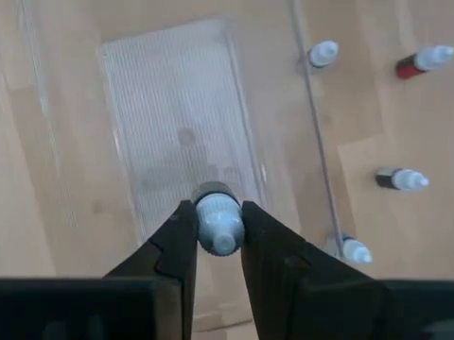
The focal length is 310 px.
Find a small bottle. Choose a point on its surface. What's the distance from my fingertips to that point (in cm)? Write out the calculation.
Where the fingertips would meet: at (221, 222), depth ≈ 10.9 cm
Small bottle: at (430, 59), depth ≈ 24.1 cm
Forward = object depth − fingertip depth = 24.1 − 10.9 = 13.2 cm
Right of the fingertips ≈ 18.0 cm
Down from the fingertips ≈ -10.7 cm
Straight-line distance = √(forward² + right² + down²) = √(13.2² + 18.0² + (-10.7)²) = 24.8 cm
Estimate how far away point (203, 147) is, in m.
0.28
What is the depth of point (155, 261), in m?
0.07
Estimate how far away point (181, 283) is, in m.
0.07
